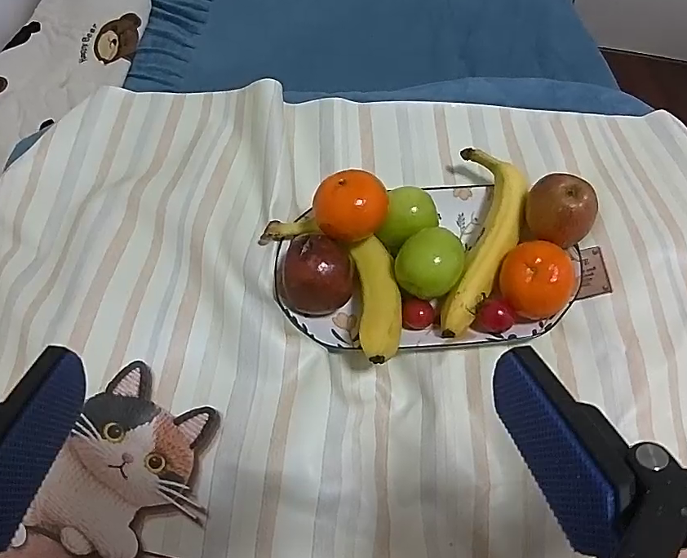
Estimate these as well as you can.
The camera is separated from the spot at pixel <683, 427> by 0.33m.
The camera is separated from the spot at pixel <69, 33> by 0.95m.
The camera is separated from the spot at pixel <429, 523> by 0.34m.
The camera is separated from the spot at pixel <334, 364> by 0.40m.
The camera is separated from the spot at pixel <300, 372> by 0.39m.
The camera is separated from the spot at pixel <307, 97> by 0.51m.
